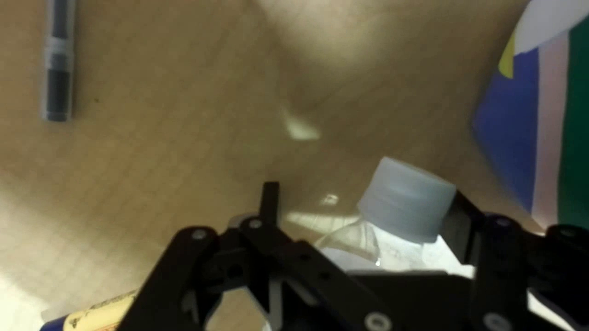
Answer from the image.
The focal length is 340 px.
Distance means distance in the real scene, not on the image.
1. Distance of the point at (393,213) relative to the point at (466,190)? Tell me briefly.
About 5.6 centimeters.
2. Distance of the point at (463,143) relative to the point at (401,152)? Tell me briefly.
About 3.1 centimeters.
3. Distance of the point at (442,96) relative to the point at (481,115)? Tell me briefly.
About 2.0 centimeters.
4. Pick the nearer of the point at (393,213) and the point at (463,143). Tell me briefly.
I'd say the point at (393,213).
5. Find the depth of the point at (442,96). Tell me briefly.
16.3 centimeters or so.
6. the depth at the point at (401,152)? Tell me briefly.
Maybe 16.8 centimeters.
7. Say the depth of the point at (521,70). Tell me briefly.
Roughly 13.9 centimeters from the viewpoint.
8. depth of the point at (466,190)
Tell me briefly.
The camera is 17.3 centimeters from the point at (466,190).
